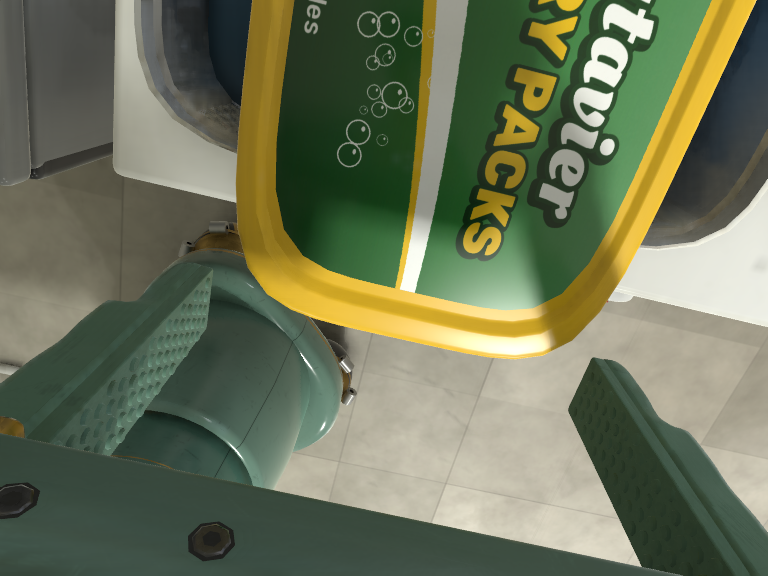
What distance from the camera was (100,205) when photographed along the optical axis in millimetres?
1152

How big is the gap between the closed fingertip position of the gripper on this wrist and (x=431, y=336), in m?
0.010

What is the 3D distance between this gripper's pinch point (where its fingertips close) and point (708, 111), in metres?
0.124

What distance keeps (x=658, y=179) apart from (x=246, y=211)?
106 mm

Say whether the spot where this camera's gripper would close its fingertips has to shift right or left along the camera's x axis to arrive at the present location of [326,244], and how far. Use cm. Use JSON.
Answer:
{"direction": "left", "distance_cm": 2.0}

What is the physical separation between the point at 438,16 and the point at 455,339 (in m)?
0.084

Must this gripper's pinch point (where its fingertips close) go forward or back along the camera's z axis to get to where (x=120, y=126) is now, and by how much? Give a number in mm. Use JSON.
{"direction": "forward", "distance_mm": 99}

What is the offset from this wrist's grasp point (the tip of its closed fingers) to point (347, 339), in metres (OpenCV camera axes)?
(-0.094, 0.111, 1.120)

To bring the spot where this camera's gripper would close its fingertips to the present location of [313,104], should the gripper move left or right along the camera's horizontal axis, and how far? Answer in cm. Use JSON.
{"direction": "left", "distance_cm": 2.2}

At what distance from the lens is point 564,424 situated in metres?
1.355

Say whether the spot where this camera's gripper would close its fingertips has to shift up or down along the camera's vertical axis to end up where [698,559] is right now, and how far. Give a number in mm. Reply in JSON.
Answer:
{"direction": "down", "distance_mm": 33}

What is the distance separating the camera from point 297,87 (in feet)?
0.412

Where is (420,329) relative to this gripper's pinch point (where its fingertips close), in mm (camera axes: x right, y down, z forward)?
(6, -4, -2)

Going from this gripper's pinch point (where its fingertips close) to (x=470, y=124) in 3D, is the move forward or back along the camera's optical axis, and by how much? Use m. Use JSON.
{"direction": "back", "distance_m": 0.024}

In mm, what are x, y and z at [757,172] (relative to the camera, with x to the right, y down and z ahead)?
(103, -32, 143)

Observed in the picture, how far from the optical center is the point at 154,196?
1.140 meters

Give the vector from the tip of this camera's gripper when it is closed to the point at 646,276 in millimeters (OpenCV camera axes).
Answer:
(134, -22, 122)

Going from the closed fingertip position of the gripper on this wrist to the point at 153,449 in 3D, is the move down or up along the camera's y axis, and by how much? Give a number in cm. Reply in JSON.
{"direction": "down", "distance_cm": 19.5}

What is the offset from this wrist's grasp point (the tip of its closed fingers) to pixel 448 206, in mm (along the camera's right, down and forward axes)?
(13, -37, -15)

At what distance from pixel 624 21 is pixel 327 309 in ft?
0.335
